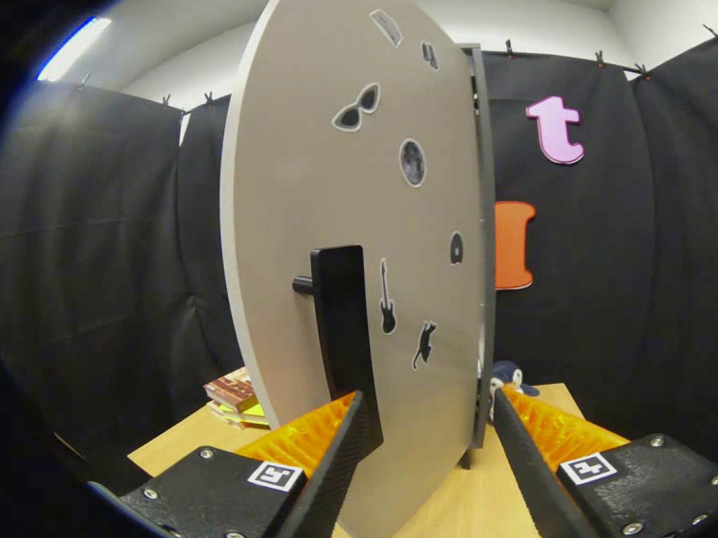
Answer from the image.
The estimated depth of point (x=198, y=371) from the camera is 1120mm.
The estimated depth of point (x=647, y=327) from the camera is 638mm.
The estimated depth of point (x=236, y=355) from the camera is 1150mm.
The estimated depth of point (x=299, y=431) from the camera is 109mm.
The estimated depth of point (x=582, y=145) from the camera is 670mm.
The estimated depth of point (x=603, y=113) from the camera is 610mm.
